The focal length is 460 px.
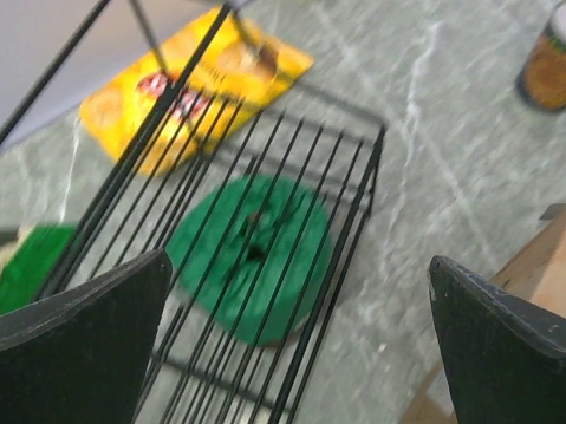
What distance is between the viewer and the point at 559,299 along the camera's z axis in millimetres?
230

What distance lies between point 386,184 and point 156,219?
0.255 meters

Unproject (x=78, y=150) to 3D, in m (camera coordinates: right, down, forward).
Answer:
(-0.239, -0.072, 0.558)

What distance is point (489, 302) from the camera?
0.097 meters

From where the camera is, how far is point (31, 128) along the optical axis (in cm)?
57.1

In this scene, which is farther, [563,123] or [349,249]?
[563,123]

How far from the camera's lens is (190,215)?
0.370 m

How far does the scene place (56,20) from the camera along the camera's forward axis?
505 millimetres

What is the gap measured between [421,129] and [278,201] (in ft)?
0.846

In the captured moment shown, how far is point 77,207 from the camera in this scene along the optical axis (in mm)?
525

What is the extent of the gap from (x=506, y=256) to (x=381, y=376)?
17.9 cm

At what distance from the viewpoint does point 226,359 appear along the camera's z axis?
43.2cm

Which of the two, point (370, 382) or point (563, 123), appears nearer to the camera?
point (370, 382)

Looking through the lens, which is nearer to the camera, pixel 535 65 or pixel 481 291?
pixel 481 291

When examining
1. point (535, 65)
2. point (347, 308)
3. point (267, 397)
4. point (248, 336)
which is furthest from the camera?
point (535, 65)

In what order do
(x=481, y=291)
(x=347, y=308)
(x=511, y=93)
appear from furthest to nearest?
(x=511, y=93), (x=347, y=308), (x=481, y=291)

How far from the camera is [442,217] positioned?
48.6 cm

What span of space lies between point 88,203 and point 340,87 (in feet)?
1.063

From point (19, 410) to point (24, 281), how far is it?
41.0cm

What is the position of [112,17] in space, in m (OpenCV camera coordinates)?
(-0.196, -0.225, 0.543)

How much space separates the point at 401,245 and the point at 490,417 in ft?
1.288

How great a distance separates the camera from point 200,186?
0.523 meters

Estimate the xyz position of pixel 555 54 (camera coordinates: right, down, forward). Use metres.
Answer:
(0.285, -0.164, 0.460)
